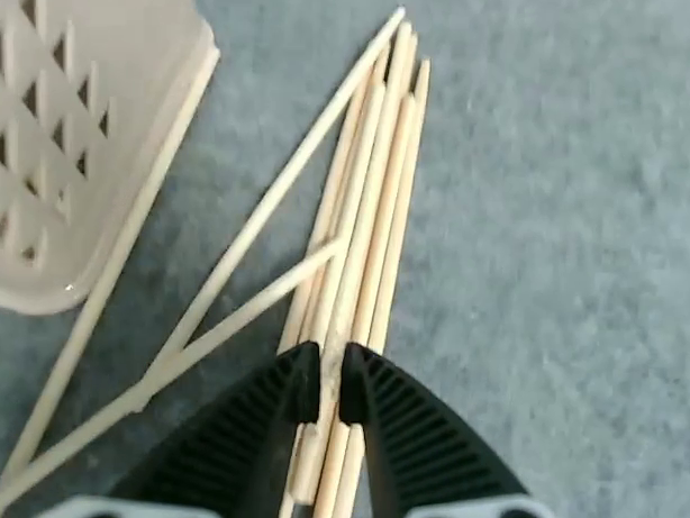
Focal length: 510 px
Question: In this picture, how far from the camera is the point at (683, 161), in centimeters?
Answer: 21.0

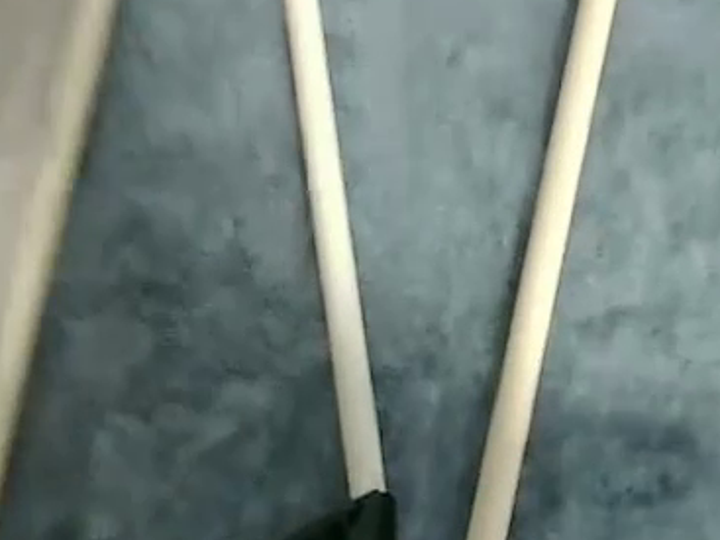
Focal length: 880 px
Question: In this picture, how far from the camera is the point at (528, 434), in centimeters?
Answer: 13.7

